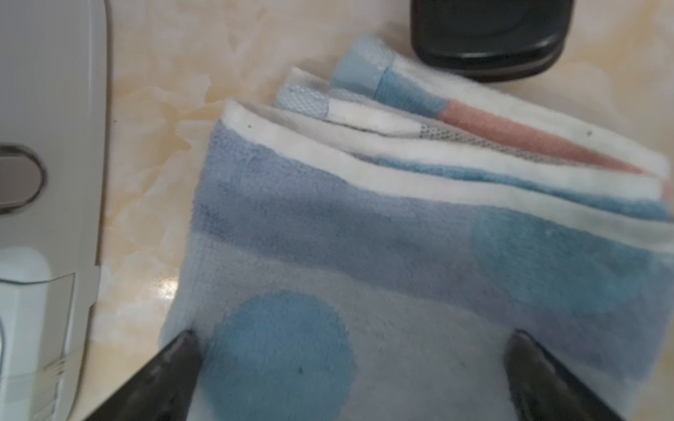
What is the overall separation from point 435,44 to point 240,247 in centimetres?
8.0

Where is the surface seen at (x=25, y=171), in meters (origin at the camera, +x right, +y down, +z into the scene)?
(-0.095, -0.012, 0.105)

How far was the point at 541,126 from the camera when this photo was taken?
9.7 cm

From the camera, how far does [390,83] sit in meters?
0.102

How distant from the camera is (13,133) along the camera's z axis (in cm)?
10.2

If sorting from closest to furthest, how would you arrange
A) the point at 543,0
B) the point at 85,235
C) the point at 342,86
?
1. the point at 543,0
2. the point at 342,86
3. the point at 85,235

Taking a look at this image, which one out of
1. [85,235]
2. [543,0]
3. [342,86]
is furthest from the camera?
[85,235]

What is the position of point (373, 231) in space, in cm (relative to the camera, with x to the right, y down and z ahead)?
(1.1, 0.5, 10.0)

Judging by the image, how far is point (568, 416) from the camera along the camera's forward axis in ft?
0.247

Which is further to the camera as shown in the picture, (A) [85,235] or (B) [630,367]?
(A) [85,235]

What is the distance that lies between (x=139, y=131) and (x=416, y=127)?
10.8 cm

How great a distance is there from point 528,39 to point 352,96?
0.051 metres

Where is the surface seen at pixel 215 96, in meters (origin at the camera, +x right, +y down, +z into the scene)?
(-0.047, -0.041, 0.127)

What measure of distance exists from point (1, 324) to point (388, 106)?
14.1cm

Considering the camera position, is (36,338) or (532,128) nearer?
(532,128)

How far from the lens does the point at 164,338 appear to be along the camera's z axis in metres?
0.108

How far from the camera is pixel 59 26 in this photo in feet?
0.360

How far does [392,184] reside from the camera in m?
0.097

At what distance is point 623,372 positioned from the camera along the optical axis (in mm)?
92

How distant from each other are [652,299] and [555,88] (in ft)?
0.221

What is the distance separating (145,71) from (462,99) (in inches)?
4.70

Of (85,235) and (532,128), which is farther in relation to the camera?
(85,235)

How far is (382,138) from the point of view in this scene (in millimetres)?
98
